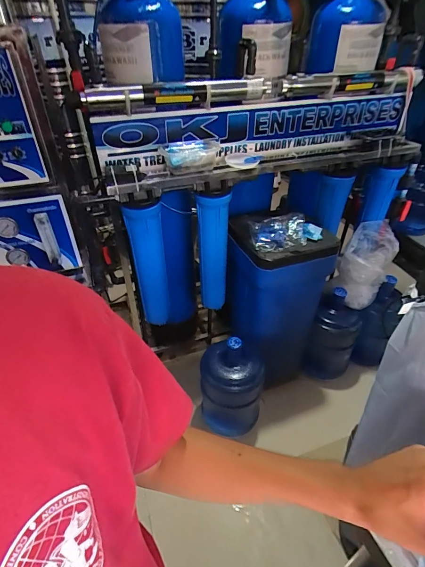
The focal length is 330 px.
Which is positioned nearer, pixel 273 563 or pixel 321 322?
pixel 273 563

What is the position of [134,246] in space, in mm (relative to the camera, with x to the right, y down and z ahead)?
(-260, -123, 1111)

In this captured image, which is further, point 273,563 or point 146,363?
point 273,563

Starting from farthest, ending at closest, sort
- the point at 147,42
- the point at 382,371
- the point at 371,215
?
the point at 371,215, the point at 147,42, the point at 382,371

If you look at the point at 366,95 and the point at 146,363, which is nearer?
the point at 146,363

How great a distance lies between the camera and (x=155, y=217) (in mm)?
1053

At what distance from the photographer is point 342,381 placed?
5.182 feet

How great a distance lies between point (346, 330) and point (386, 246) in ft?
1.253

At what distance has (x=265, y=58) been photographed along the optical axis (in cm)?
107.2

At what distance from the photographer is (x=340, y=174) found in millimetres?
1149

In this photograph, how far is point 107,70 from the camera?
3.382 feet

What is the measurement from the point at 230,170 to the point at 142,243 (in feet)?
1.219

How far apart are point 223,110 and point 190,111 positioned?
119 millimetres

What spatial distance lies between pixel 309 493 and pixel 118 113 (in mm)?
995

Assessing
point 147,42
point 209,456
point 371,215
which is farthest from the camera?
point 371,215

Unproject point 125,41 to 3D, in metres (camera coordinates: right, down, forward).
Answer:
(-0.237, -0.657, 0.908)

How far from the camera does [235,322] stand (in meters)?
1.453

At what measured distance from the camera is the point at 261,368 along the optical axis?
1.256 meters

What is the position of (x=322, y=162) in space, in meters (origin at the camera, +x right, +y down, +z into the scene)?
(0.371, -0.409, 1.129)

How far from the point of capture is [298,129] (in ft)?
3.807

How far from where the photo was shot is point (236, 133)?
44.30 inches

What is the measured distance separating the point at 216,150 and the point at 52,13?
940mm

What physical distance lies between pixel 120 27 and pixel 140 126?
23.4cm
